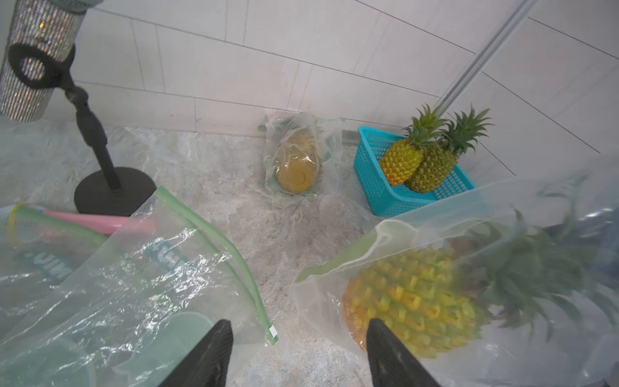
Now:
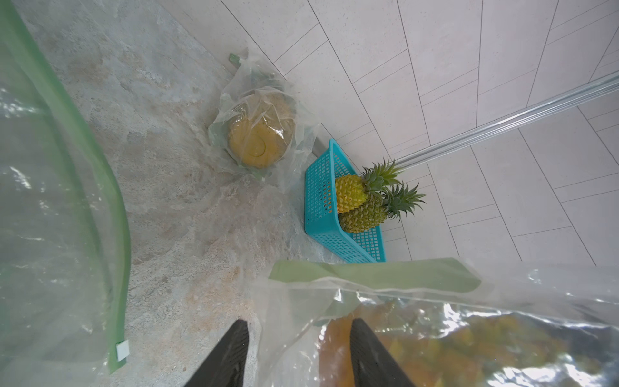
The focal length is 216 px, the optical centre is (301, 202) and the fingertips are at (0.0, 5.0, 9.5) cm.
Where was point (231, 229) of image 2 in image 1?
[309, 241]
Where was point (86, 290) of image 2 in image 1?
[244, 307]
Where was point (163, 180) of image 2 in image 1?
[255, 232]
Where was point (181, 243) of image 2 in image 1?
[281, 264]
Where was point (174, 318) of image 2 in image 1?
[296, 310]
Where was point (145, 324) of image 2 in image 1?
[280, 317]
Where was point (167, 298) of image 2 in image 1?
[287, 299]
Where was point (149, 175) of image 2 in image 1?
[247, 233]
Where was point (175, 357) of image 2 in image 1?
[306, 334]
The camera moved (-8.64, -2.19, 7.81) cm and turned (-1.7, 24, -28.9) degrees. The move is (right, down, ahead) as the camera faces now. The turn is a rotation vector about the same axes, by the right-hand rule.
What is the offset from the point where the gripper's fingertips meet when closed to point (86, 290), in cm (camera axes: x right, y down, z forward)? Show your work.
In image 1: (244, 307)
Lens distortion: small, but non-square pixels can throw off triangulation
Estimated depth ≈ 19.1 cm
Right of the camera ≈ -19.0 cm
Down from the camera ≈ 7.2 cm
From the fingertips = (right, down, depth) - fingertips = (-19.0, 7.2, 19.1) - (0.0, 5.0, 9.5) = (-19.0, 2.2, 9.6) cm
Between the fingers? no
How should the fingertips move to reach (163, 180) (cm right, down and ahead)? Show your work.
In image 1: (255, 232)
Lens distortion: small, but non-square pixels can throw off triangulation
Estimated depth ≈ 27.3 cm
Right of the camera ≈ -17.3 cm
Down from the camera ≈ -2.6 cm
From the fingertips = (right, down, depth) - fingertips = (-17.3, -2.6, 27.3) - (0.0, 5.0, 9.5) = (-17.3, -7.6, 17.8) cm
Between the fingers? no
